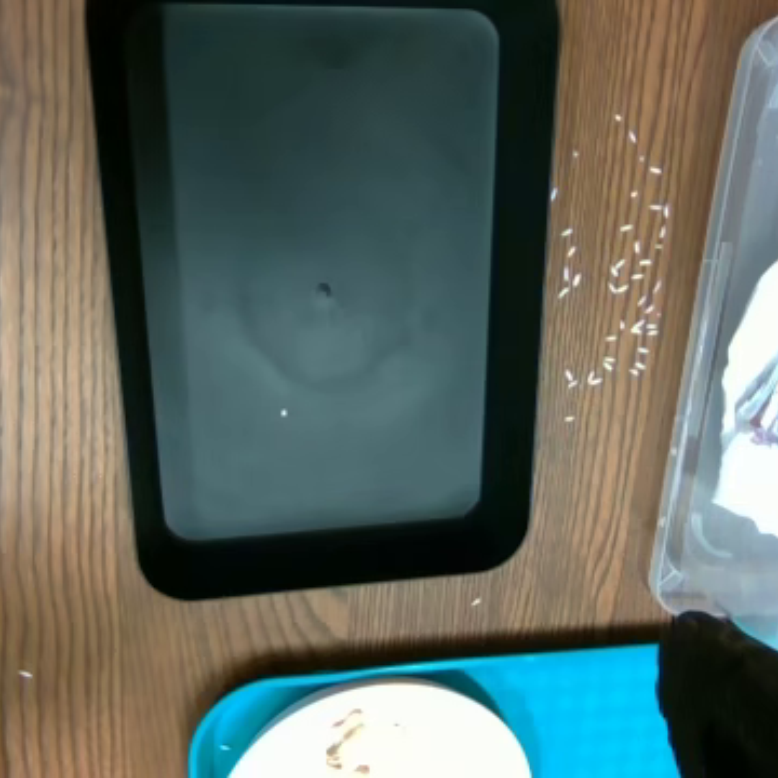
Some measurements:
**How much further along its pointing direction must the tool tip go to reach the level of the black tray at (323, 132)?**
The fingertips would draw even with the black tray at (323, 132) after a forward move of 26.4 centimeters.

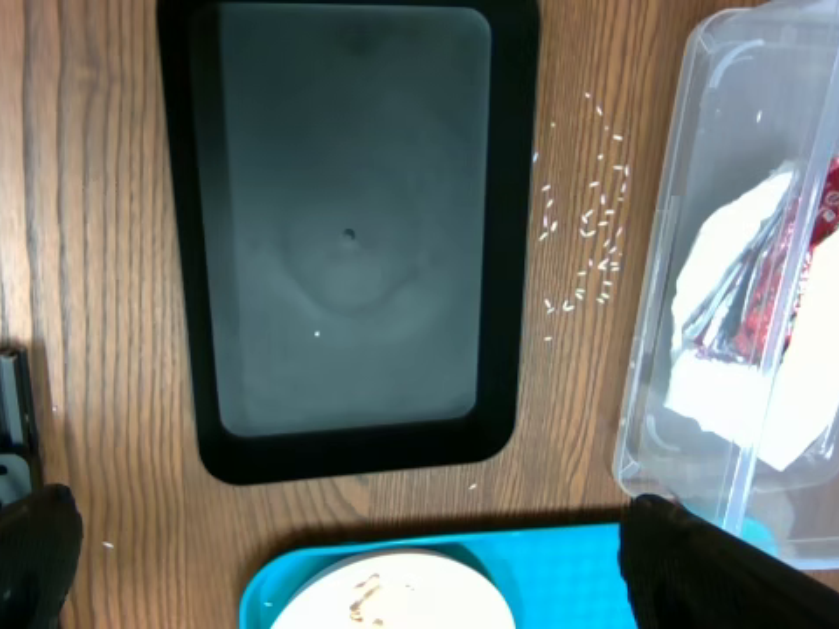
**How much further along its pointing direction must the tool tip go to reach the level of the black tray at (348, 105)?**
The fingertips would draw even with the black tray at (348, 105) after a forward move of 26.4 centimeters.

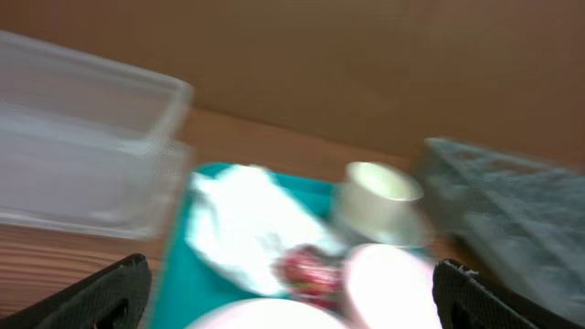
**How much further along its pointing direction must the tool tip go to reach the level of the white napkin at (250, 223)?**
The fingertips would draw even with the white napkin at (250, 223) after a forward move of 18.0 centimeters.

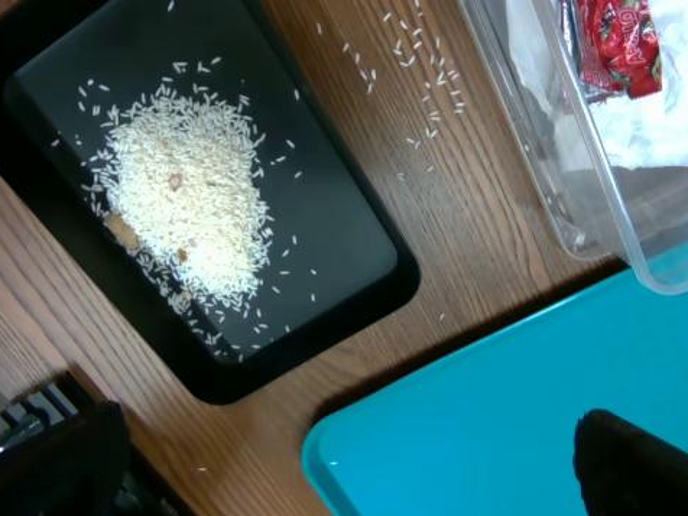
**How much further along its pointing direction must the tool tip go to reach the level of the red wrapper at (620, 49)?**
The fingertips would draw even with the red wrapper at (620, 49) after a forward move of 23.0 centimeters.

